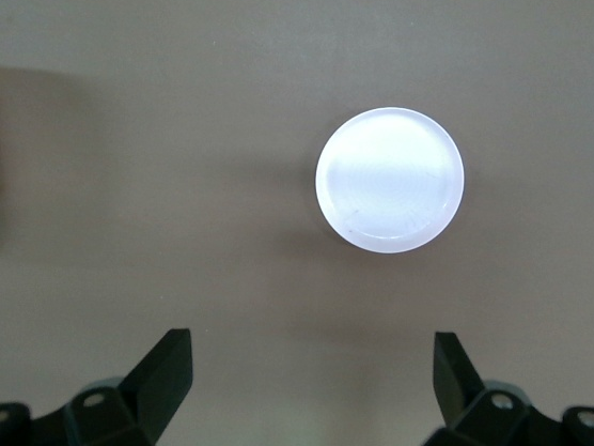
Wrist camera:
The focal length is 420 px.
Ignoring left-right and up-down, how far ahead of the fingers along the approach axis is the white plate @ (390, 165), in cm?

36.9 cm

In end-effector terms, how much left/right and up/down until the tool tip points at the white plate @ (390, 165), in cm?

7.2 cm right and 5.0 cm up

